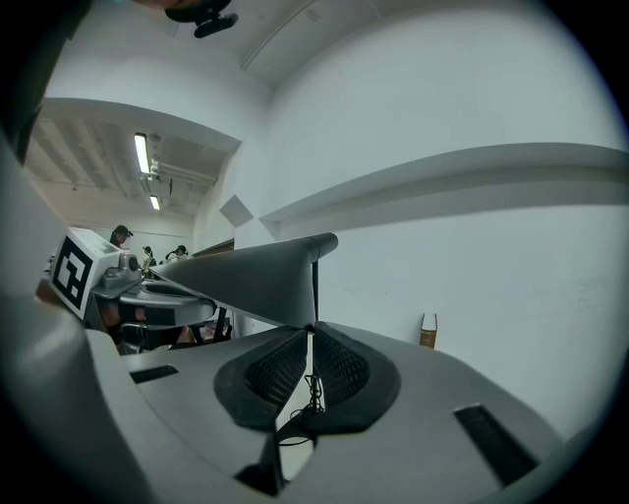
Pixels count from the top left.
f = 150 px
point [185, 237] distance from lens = 189.9 inches
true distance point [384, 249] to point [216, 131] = 55.7 inches
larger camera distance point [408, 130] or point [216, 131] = point [216, 131]
